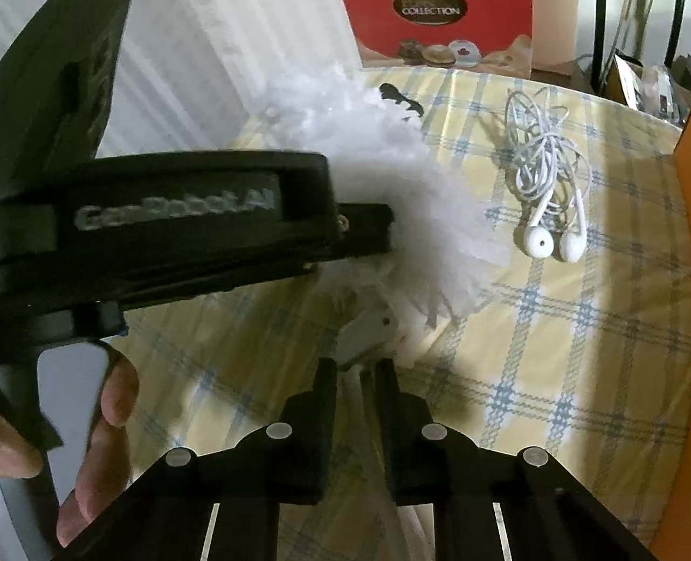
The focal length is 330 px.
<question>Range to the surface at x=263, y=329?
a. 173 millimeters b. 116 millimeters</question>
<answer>a.</answer>
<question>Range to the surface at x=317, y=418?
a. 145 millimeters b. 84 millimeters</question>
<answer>b.</answer>
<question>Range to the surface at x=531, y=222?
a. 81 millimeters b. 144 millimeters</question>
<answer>b.</answer>
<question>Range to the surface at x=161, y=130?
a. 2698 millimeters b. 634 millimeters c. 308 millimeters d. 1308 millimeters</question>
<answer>c.</answer>
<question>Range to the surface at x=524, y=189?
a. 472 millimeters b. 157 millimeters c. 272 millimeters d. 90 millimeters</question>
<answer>b.</answer>
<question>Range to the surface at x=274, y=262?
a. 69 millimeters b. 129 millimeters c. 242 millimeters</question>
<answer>a.</answer>
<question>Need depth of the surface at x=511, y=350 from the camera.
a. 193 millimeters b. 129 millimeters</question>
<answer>b.</answer>
